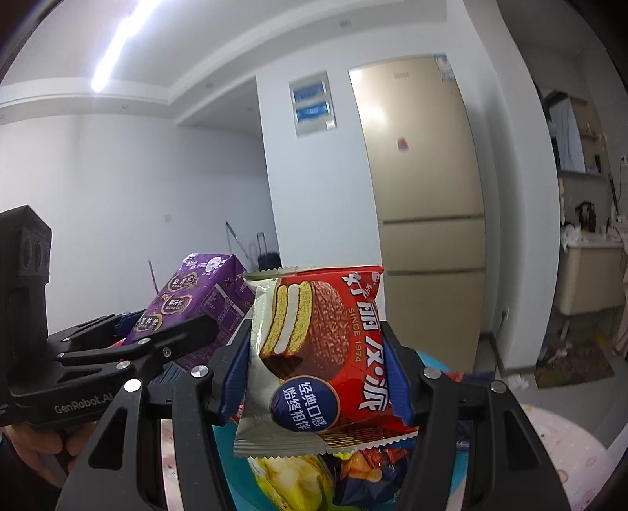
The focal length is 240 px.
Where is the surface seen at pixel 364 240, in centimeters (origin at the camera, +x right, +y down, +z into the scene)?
(37.6, -16.0, 172.0)

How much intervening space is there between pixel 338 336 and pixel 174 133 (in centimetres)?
313.2

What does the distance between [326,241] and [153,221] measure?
183.6 cm

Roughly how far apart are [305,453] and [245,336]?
5.6 centimetres

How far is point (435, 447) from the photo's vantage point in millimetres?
42

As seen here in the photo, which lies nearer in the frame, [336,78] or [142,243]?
[336,78]

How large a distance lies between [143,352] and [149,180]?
2.724 meters

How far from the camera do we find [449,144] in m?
0.872

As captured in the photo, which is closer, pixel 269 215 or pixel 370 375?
pixel 370 375

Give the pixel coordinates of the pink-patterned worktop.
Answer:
(565, 448)

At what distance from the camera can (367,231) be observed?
5.558 feet

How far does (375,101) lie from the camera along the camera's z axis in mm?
956

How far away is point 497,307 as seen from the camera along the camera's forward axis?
134.1 cm

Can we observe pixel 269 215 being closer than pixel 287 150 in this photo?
No

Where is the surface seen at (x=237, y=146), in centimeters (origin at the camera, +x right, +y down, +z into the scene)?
(-112.7, -173.9, 319.1)

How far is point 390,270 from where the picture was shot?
1.165 meters

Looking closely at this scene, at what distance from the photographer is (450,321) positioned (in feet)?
3.530

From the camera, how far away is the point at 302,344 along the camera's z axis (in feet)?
0.306
